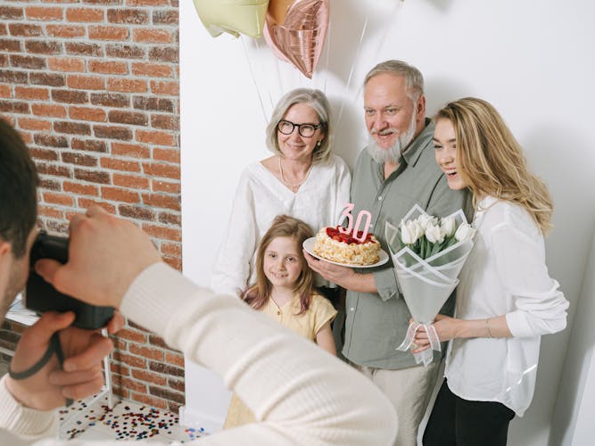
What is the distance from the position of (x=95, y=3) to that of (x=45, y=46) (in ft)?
1.25

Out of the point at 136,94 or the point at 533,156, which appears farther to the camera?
the point at 136,94

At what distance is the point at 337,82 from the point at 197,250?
3.48 feet

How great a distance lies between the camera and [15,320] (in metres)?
2.79

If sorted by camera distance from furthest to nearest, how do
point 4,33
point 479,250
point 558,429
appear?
point 4,33, point 558,429, point 479,250

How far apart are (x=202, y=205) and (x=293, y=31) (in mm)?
973

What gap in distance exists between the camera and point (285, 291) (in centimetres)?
223

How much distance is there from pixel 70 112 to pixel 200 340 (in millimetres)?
2446

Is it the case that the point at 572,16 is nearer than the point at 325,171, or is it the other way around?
the point at 572,16

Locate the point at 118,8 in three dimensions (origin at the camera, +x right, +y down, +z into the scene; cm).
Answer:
(-81, -97, 238)

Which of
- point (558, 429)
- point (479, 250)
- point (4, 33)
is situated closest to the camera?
point (479, 250)

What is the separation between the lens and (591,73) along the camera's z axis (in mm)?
1868

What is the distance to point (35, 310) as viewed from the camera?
74 centimetres

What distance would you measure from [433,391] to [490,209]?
97cm

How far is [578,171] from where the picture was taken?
1981 millimetres

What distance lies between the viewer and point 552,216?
2054mm

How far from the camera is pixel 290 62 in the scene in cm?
209

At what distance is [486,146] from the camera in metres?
1.73

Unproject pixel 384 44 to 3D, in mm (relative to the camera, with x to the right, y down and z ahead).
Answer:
(338, -693, 2057)

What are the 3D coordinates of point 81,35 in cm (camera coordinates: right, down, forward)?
(-103, -90, 250)

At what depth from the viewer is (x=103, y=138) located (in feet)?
8.63

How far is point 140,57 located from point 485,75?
1.50 meters

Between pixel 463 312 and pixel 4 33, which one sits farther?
pixel 4 33
